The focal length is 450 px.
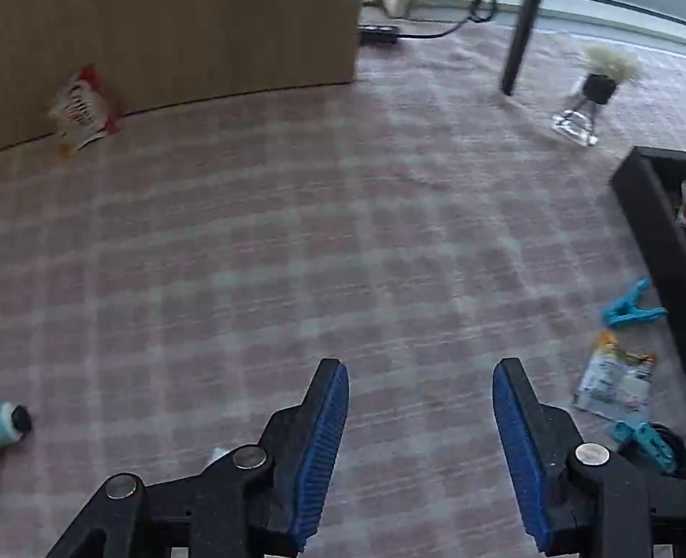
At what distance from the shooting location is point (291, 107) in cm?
33.5

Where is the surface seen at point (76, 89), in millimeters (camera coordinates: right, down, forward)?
(-216, -140, 283)

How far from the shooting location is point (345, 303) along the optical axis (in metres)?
0.266

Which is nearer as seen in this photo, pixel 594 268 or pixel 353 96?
pixel 594 268

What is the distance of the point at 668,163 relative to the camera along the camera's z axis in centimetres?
29.2

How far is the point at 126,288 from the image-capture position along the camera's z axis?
0.854 ft

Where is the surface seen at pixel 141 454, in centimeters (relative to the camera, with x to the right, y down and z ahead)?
(-11.6, 9.7, 21.9)

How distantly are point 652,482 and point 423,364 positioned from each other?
0.620ft

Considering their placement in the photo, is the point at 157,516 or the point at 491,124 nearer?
the point at 157,516

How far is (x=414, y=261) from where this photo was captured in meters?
0.281

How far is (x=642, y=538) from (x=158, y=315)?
259 millimetres

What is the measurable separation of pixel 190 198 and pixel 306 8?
16.3 cm

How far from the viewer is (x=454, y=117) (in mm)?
343

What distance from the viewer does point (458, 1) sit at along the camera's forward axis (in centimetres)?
41.7

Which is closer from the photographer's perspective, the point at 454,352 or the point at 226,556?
the point at 226,556

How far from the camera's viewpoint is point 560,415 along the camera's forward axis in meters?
0.086

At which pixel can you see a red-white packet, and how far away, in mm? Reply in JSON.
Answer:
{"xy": [80, 110], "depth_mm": 291}

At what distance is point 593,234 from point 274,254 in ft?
0.768
